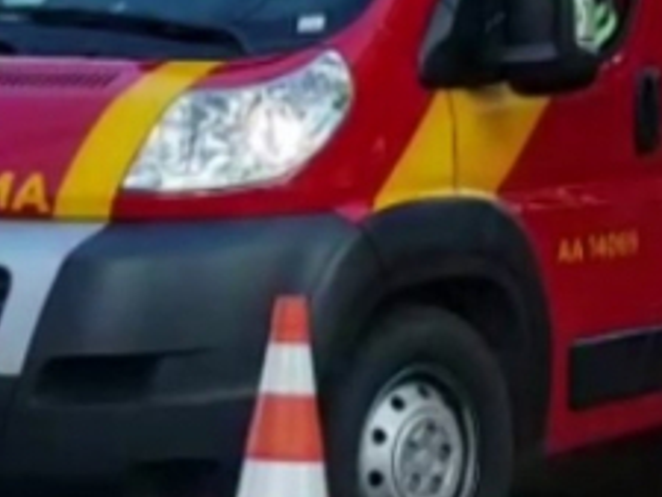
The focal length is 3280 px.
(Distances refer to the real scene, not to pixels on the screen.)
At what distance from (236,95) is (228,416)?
76 centimetres

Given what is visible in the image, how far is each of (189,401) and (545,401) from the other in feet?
4.13

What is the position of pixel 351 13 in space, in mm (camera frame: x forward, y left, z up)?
(8043, -50, 576)

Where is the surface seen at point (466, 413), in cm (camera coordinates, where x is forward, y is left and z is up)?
(835, -34, -42)

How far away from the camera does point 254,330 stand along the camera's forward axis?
7.78m

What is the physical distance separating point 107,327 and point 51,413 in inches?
9.7

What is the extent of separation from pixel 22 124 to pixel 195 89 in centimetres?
42

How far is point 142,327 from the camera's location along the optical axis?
7.70 metres

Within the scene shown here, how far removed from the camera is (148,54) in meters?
8.04

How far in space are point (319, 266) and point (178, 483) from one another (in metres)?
0.61

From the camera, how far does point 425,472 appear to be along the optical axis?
824cm

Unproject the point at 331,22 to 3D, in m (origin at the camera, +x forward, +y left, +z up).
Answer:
(8.03, 0.00, 0.55)

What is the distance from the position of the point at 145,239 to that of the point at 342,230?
0.49 m

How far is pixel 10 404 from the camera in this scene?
305 inches

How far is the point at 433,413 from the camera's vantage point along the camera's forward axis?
27.1ft

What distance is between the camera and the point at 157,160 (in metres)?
7.76

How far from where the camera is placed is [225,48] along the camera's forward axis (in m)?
8.00

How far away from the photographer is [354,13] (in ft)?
26.4
